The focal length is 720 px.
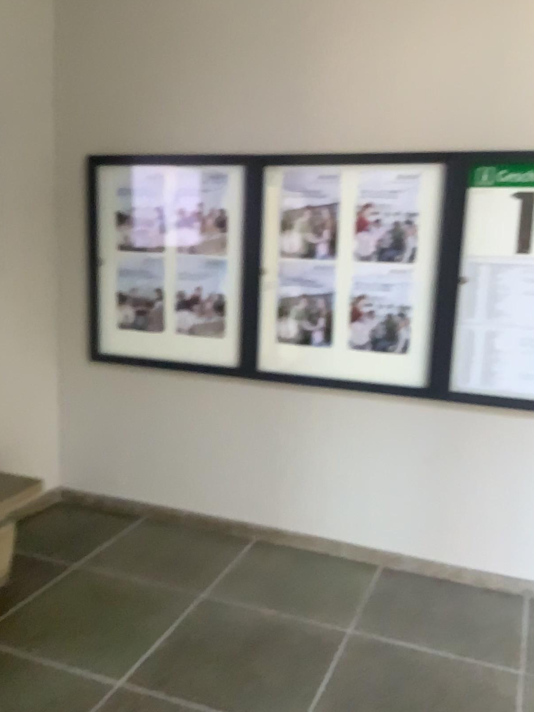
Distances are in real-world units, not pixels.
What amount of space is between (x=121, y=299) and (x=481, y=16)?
2.26 m

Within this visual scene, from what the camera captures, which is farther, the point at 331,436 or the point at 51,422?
the point at 51,422

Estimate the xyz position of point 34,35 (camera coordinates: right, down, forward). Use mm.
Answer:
(-1217, -1677, 3730)

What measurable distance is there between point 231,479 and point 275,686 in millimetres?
1396

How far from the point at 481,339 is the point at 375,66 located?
1.34 m

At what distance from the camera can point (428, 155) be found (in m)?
3.26

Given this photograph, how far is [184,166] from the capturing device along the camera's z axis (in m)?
3.69

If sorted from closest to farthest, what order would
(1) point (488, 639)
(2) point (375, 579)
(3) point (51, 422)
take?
1. (1) point (488, 639)
2. (2) point (375, 579)
3. (3) point (51, 422)

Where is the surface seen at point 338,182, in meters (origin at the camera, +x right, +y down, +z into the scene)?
(0.34, -0.83, 3.42)

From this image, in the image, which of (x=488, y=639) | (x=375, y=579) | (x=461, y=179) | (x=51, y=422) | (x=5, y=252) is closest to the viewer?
(x=488, y=639)

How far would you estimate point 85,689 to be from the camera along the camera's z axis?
254 cm

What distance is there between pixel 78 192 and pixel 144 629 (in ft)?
7.71

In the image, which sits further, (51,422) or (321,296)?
(51,422)

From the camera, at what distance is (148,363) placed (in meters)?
3.95

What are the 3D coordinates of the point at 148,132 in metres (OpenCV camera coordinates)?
(-0.62, -1.17, 3.75)

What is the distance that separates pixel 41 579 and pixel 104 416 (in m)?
1.08

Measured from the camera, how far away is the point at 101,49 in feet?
12.4

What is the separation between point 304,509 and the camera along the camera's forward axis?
376cm

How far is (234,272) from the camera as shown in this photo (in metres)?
3.69

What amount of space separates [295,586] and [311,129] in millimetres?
2157

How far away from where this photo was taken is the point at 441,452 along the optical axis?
347cm

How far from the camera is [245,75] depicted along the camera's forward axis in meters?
3.51

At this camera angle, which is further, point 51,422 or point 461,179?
point 51,422
